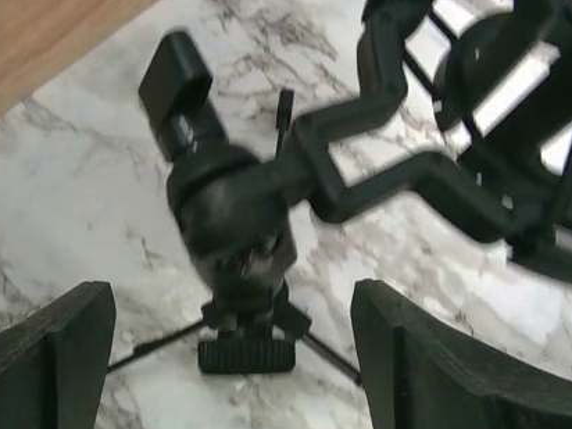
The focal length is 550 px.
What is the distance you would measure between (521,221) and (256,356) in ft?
0.397

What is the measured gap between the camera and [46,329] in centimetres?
10.3

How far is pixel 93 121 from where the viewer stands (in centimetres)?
29.4

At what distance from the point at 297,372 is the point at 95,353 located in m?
0.151

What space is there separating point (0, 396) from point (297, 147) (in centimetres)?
6.0

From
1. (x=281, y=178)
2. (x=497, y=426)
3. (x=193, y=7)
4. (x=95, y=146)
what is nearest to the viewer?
(x=497, y=426)

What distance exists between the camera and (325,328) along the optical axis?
0.268 meters

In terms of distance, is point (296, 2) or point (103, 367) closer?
point (103, 367)

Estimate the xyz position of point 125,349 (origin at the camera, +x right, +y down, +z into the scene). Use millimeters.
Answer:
(-79, 66, 263)

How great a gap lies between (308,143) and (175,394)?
0.204 m

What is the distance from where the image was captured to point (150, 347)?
0.857 feet

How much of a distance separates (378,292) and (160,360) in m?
0.165

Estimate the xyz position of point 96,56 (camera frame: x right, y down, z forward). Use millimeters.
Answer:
(-108, -90, 304)

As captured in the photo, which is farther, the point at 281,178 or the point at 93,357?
the point at 93,357

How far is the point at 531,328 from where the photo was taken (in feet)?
0.887

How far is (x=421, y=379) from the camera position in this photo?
0.300 feet

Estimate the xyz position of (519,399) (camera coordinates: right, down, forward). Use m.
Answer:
(0.029, 0.023, 0.068)

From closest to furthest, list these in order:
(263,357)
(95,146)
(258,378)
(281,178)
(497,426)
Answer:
(497,426), (281,178), (263,357), (258,378), (95,146)

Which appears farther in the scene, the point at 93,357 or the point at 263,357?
the point at 263,357

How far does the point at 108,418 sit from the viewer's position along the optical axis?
0.255 meters

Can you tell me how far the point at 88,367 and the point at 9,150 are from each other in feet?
0.689

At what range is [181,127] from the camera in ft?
0.290

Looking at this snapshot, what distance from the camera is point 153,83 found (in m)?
0.088
